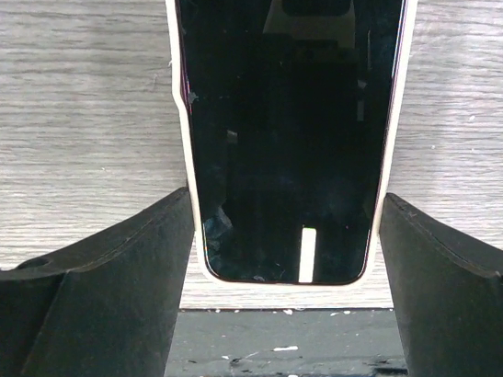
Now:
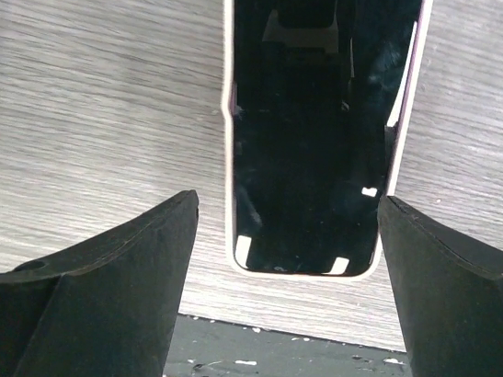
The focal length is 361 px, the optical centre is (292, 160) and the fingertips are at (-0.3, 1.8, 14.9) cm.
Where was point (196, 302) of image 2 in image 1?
[213, 294]
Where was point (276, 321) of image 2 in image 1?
[307, 298]
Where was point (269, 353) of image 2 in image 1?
[309, 334]
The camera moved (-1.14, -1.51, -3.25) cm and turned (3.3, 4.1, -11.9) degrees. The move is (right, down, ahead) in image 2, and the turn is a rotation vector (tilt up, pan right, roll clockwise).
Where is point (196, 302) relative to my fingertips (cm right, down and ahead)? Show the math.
Match in image 1: (213, 294)
Lens distortion: small
With the camera's turn undone = (213, 294) rotated by (-3.3, -4.1, 11.9) degrees = (154, 298)
Parallax in x = 154 - 196 = -42 px
Pixels from centre = 154 - 292 = -138 px
Depth = (focal length * move right - pixels from centre * move ahead) / parallax = (361 * (-1.14) - (-138) * (-3.25)) / (-42) = (-411.54 - 448.5) / (-42) = -860.04 / (-42) = 20.5 cm
Right of the camera = (x - centre x) * depth / focal length = (196 - 292) * 20.5 / 361 = -5.5 cm
Down from the camera = (y - centre y) * depth / focal length = (302 - 160) * 20.5 / 361 = 8.1 cm
Offset = (right, down, depth) - fingertips = (-5.5, 8.1, 20.5) - (-0.3, 1.8, 14.9) = (-5.2, 6.3, 5.6) cm
Between the fingers? no
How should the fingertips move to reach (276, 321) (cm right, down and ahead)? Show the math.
Match in image 1: (307, 298)
Lens distortion: small
With the camera's turn undone = (307, 298) rotated by (-3.3, -4.1, 11.9) degrees = (250, 320)
Parallax in x = 250 - 276 = -26 px
Pixels from centre = 250 - 292 = -42 px
Depth = (focal length * move right - pixels from centre * move ahead) / parallax = (361 * (-1.14) - (-42) * (-3.25)) / (-26) = (-411.54 - 136.5) / (-26) = -548.04 / (-26) = 21.1 cm
Right of the camera = (x - centre x) * depth / focal length = (276 - 292) * 21.1 / 361 = -0.9 cm
Down from the camera = (y - centre y) * depth / focal length = (321 - 160) * 21.1 / 361 = 9.4 cm
Offset = (right, down, depth) - fingertips = (-0.9, 9.4, 21.1) - (-0.3, 1.8, 14.9) = (-0.6, 7.6, 6.2) cm
Between the fingers? no
